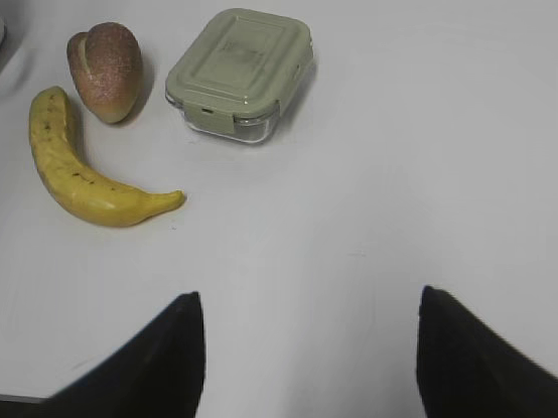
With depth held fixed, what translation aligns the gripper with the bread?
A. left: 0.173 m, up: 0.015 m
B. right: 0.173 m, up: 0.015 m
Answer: A.
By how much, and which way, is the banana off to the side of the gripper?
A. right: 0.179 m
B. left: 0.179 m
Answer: B.
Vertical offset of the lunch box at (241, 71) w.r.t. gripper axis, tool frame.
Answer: up: 0.015 m
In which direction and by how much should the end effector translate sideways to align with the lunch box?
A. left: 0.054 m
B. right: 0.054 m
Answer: A.
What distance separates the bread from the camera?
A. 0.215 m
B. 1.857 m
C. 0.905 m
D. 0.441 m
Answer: D.
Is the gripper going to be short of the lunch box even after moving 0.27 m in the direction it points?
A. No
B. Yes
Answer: B.
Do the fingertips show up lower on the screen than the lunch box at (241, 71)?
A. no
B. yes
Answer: B.
